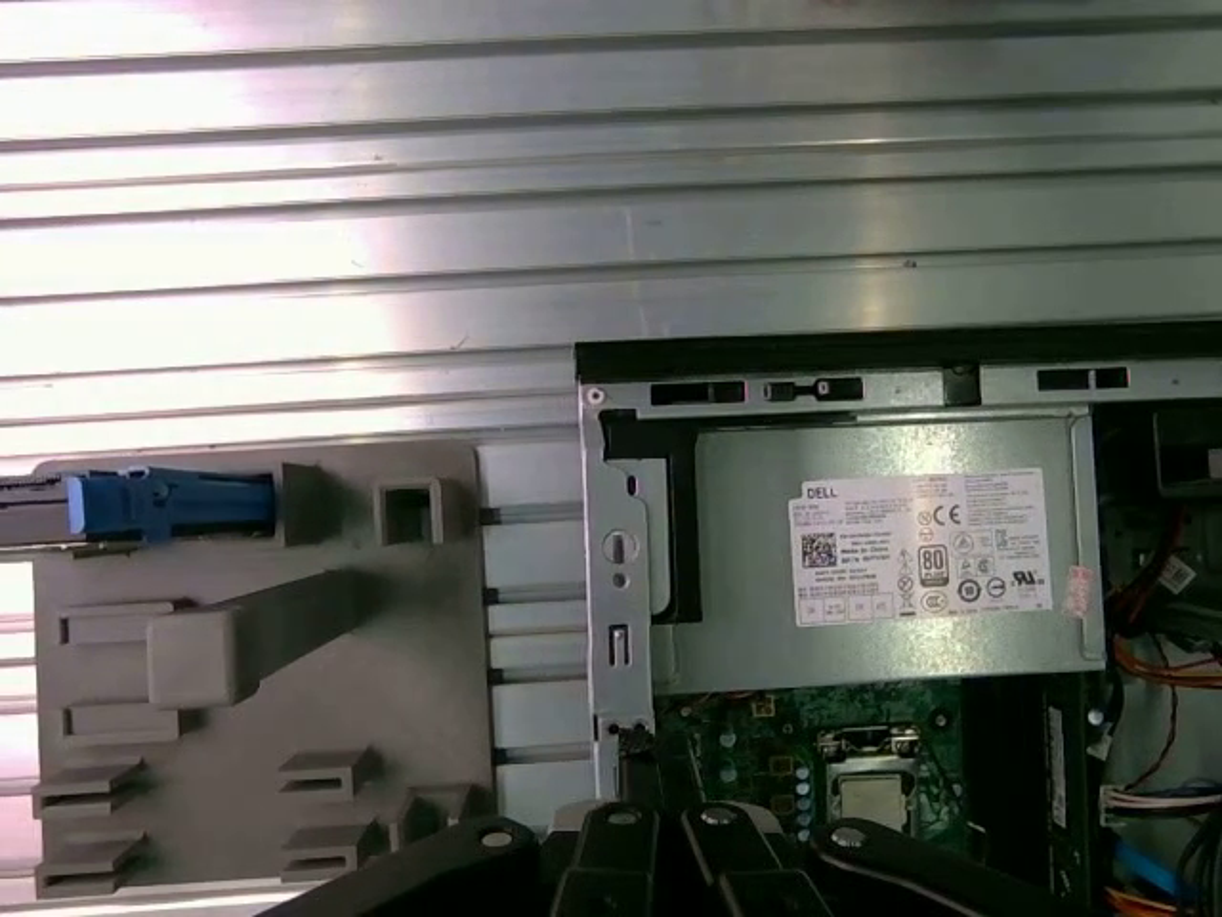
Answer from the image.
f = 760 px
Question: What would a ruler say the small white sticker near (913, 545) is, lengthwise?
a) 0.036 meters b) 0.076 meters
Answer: b) 0.076 meters

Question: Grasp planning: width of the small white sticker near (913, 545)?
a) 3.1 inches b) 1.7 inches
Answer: b) 1.7 inches

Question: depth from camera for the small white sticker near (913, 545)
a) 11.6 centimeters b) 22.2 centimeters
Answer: b) 22.2 centimeters

